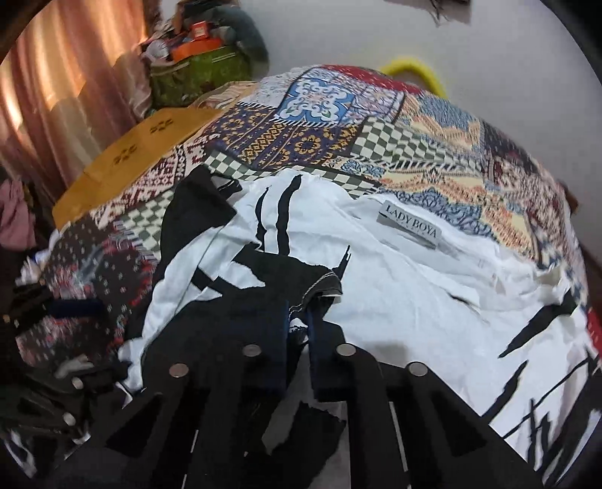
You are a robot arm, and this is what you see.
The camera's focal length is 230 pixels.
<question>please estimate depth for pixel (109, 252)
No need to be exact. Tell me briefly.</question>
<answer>Depth: 0.20 m.</answer>
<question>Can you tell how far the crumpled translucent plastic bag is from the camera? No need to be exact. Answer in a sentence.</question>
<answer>I don't see any crumpled translucent plastic bag in this image.</answer>
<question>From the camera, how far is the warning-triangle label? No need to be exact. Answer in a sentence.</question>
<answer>This photo doesn't show any warning-triangle label.</answer>
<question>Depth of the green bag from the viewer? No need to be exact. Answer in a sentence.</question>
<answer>Its depth is about 0.95 m.</answer>
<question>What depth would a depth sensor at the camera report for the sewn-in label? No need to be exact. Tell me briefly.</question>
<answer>0.14 m from the camera.</answer>
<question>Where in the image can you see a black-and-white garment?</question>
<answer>(414, 301)</answer>
